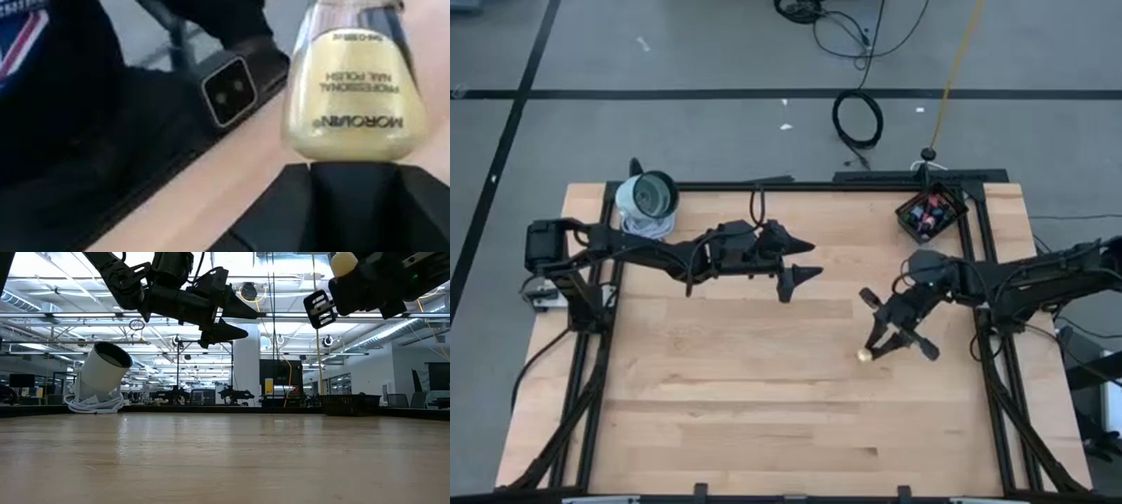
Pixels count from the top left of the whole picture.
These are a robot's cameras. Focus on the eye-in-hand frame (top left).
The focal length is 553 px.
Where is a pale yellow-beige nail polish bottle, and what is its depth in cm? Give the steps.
Location: (344, 93)
Edges: (290, 75), (415, 75)
Apparent size = 415 - 290 = 125 px
True size ≈ 2.3 cm
Distance = focal length * true size / apparent size = 553 * 2.3 / 125 = 10.2 cm
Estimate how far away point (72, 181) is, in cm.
54.1
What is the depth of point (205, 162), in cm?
41.1
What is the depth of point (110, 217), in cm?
38.6
